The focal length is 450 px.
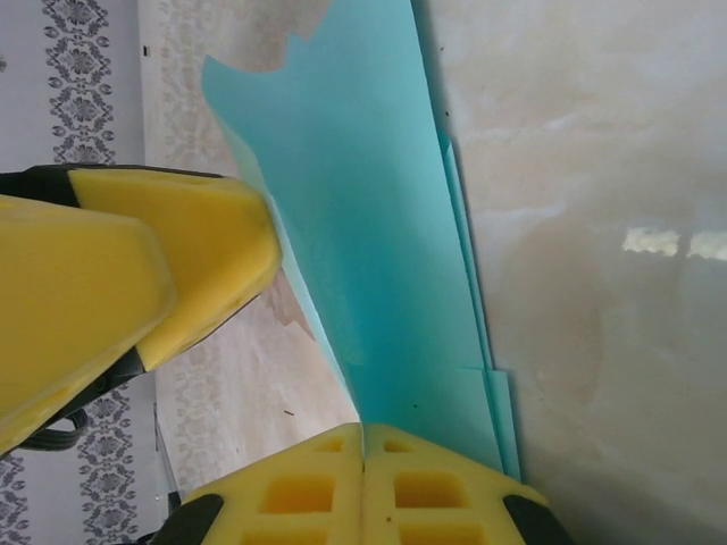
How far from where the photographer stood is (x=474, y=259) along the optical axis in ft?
0.27

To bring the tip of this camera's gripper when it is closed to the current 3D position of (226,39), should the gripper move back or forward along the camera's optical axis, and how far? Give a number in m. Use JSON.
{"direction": "forward", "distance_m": 0.117}

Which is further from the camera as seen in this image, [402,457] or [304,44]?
[304,44]

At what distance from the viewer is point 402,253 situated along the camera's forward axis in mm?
93

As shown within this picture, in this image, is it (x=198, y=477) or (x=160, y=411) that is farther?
(x=160, y=411)

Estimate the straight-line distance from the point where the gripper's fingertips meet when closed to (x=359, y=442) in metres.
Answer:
0.01

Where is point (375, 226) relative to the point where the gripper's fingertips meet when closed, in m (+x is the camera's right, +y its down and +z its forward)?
(0.002, -0.047, 0.007)

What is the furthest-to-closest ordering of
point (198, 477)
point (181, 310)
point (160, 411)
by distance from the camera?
point (160, 411), point (198, 477), point (181, 310)

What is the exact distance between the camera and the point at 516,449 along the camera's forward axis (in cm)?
7.4

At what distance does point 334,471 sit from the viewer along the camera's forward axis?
0.230ft

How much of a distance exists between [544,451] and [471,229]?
3.9 centimetres

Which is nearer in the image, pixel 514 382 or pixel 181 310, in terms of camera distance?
pixel 514 382

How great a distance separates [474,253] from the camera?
0.267 ft

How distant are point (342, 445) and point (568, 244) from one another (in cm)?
5.1

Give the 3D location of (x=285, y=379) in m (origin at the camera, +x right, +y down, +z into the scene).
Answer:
(-0.029, 0.038, 0.166)

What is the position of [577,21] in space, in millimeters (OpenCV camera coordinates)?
(30, -36, 62)

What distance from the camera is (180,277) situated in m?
0.10

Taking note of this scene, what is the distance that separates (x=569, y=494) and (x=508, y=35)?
0.07 m

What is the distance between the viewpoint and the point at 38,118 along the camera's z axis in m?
0.54

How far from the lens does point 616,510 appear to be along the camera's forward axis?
0.199 ft

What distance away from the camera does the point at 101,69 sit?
551mm

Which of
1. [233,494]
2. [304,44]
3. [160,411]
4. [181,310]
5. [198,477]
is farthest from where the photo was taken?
[160,411]

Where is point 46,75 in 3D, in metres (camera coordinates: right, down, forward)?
(-0.383, -0.243, 0.532)

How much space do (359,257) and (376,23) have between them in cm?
5.1

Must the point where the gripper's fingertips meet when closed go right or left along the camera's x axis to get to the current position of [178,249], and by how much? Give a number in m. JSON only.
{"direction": "left", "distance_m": 0.040}

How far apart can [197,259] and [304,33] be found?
8.4cm
